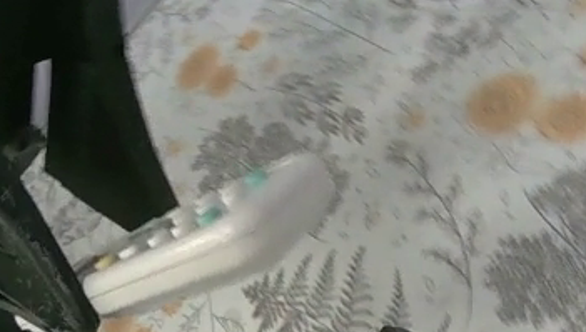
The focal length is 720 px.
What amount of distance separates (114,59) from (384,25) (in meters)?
0.28

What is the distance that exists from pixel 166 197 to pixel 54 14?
7.7 cm

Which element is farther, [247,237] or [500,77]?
[500,77]

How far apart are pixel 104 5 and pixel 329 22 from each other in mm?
305

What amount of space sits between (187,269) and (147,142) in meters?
0.09

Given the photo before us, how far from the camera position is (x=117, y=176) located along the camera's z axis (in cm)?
26.7

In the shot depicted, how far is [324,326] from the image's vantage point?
416 millimetres

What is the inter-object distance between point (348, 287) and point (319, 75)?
168mm

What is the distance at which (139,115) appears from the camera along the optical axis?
265 millimetres

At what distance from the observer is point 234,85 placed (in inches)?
22.60

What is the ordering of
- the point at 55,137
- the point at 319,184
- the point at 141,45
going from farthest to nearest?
1. the point at 141,45
2. the point at 55,137
3. the point at 319,184

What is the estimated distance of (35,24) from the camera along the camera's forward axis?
0.26 metres

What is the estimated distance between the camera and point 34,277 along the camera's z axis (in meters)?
0.22

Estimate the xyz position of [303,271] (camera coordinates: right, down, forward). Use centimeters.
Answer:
(0.5, 6.5, 44.6)

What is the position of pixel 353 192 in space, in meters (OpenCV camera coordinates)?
(0.035, 0.017, 0.453)

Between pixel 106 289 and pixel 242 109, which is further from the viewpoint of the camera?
pixel 242 109

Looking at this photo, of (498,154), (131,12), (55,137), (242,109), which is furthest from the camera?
(131,12)

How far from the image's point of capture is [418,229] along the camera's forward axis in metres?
0.41

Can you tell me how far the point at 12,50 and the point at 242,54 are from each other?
13.59 inches

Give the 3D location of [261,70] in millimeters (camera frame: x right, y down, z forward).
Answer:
(-26, -71, 564)

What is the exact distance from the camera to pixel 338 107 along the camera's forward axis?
497 millimetres

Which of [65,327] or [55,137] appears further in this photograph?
[55,137]

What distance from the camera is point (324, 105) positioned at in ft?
1.65
